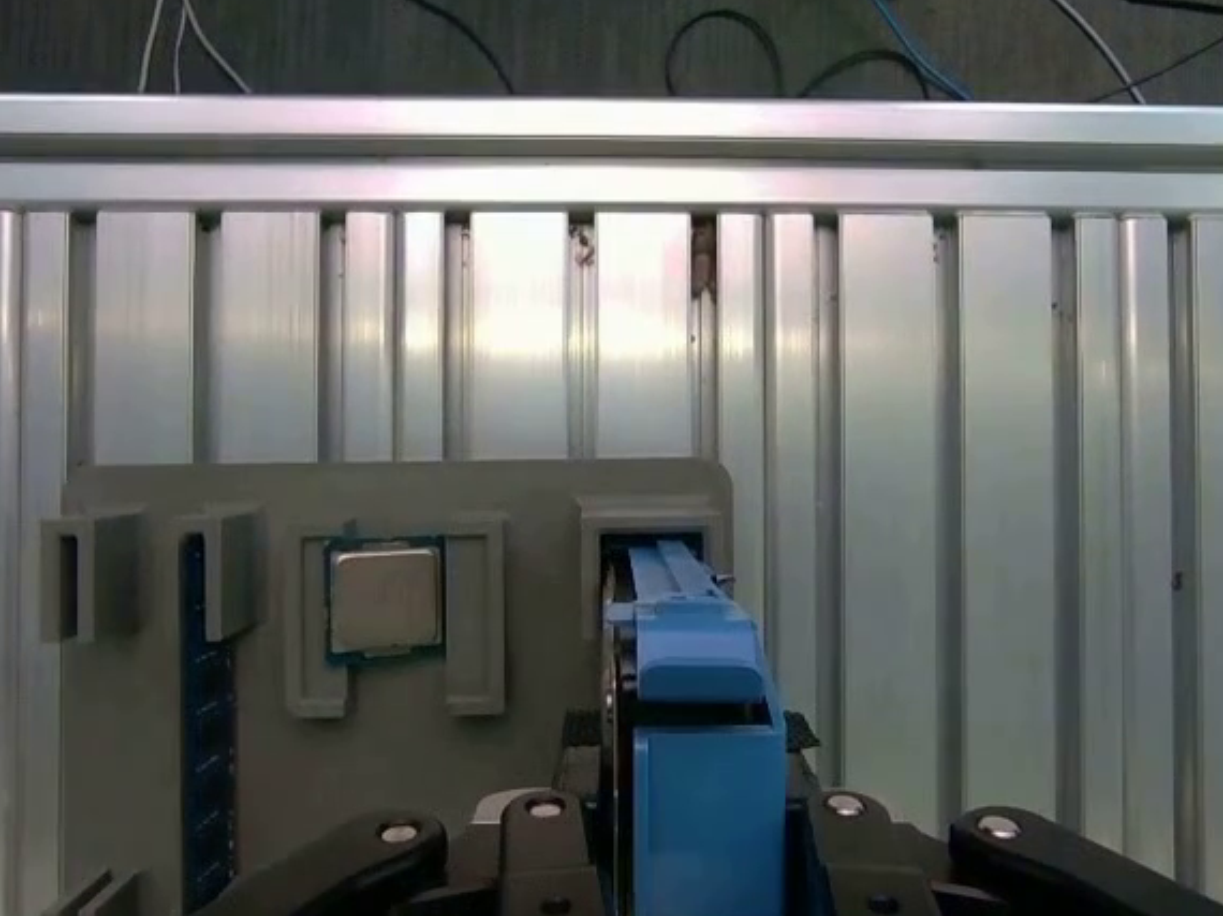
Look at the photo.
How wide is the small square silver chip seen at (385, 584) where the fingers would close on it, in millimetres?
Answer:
approx. 31 mm
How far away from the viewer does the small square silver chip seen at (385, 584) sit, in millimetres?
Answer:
approx. 253 mm
